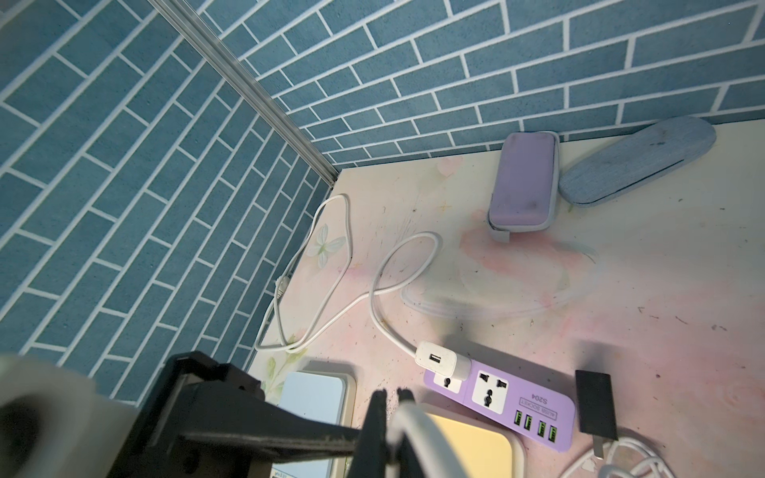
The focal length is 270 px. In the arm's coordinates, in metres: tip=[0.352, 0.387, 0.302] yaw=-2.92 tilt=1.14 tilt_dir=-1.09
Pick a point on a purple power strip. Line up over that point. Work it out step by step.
Purple power strip: at (535, 410)
Spot straight below the gripper: (510, 433)
Error right in the picture ≈ 0.030 m
Error up in the picture ≈ 0.018 m
Picture right, in the arm's axes = (cos(yaw), sin(yaw)) = (cos(-2.92), sin(-2.92)) = (-0.976, -0.220)
Picture up, in the arm's axes = (-sin(yaw), cos(yaw)) = (0.220, -0.976)
Move = error right * picture right + error up * picture up = 0.030 * (-0.976, -0.220) + 0.018 * (0.220, -0.976) = (-0.025, -0.024) m
New position = tip + move = (0.352, 0.387) + (-0.025, -0.024) = (0.327, 0.363) m
Length of the move = sqrt((-0.025)^2 + (-0.024)^2) = 0.035 m
Lined up before moving (within 0.02 m)? 0.035 >= 0.02, so no
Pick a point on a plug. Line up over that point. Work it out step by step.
Plug: at (442, 361)
Spot straight below the gripper: (510, 433)
Error right in the picture ≈ -0.044 m
Error up in the picture ≈ 0.059 m
Picture right, in the arm's axes = (cos(yaw), sin(yaw)) = (cos(-2.92), sin(-2.92)) = (-0.976, -0.220)
Picture up, in the arm's axes = (-sin(yaw), cos(yaw)) = (0.220, -0.976)
Move = error right * picture right + error up * picture up = -0.044 * (-0.976, -0.220) + 0.059 * (0.220, -0.976) = (0.056, -0.048) m
New position = tip + move = (0.352, 0.387) + (0.056, -0.048) = (0.408, 0.339) m
Length of the move = sqrt(0.056^2 + (-0.048)^2) = 0.074 m
Lined up before moving (within 0.02 m)? 0.074 >= 0.02, so no
